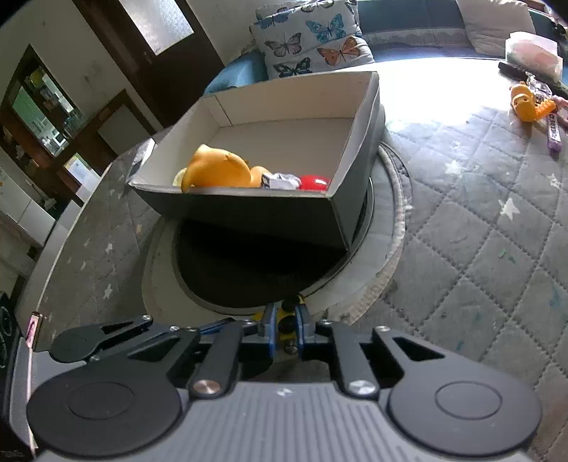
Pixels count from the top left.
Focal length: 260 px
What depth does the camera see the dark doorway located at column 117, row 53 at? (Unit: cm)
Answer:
147.2 cm
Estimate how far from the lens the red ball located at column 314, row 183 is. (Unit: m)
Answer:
0.225 m
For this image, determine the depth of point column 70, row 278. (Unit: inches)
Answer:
15.5 in
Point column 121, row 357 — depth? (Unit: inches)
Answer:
2.4 in
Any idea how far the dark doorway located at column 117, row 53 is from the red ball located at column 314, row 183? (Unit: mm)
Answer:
2506 mm
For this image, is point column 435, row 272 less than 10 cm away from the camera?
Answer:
no
